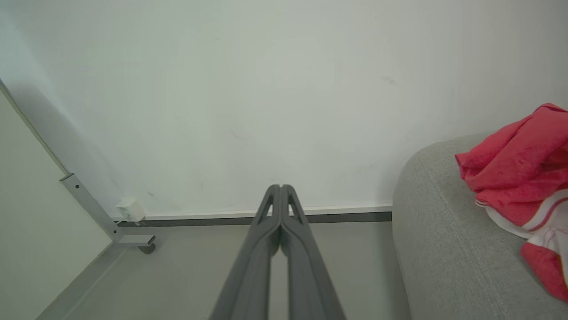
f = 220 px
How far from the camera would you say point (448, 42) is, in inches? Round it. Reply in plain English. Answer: The distance from the camera to point (448, 42) is 17in.
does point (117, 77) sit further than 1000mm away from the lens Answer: no
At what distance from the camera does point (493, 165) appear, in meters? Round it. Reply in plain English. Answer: Looking through the camera, point (493, 165) is about 0.21m away.
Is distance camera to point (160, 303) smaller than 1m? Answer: yes
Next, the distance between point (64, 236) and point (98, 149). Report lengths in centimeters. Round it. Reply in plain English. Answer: Measured point to point, point (64, 236) and point (98, 149) are 33cm apart.
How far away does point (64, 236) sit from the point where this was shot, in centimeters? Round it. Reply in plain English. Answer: The distance between the lens and point (64, 236) is 70cm.
